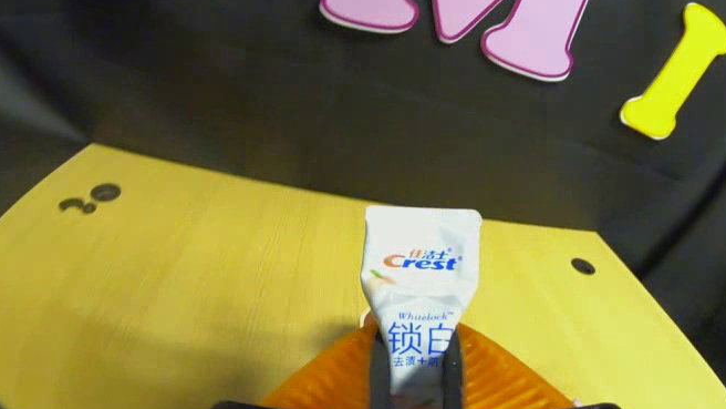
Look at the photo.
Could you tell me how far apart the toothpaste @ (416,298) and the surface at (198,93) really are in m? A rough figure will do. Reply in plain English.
In the real scene, the toothpaste @ (416,298) and the surface at (198,93) are separated by 0.47 m, point to point.
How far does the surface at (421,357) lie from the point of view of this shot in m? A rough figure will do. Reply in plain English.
The camera sees the surface at (421,357) at a depth of 0.12 m.
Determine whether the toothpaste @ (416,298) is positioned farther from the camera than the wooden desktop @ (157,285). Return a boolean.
false
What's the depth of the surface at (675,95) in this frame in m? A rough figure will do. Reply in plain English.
The estimated depth of the surface at (675,95) from the camera is 0.41 m.
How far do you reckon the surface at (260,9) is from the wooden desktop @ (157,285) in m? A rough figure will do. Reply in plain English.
The Euclidean distance from the surface at (260,9) to the wooden desktop @ (157,285) measures 0.39 m.
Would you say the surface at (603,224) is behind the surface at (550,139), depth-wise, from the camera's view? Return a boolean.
true
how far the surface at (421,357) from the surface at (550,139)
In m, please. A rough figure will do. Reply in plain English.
A string stretched from the surface at (421,357) to the surface at (550,139) would measure 0.51 m.
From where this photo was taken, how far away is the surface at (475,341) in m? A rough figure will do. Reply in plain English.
The depth of the surface at (475,341) is 0.12 m.
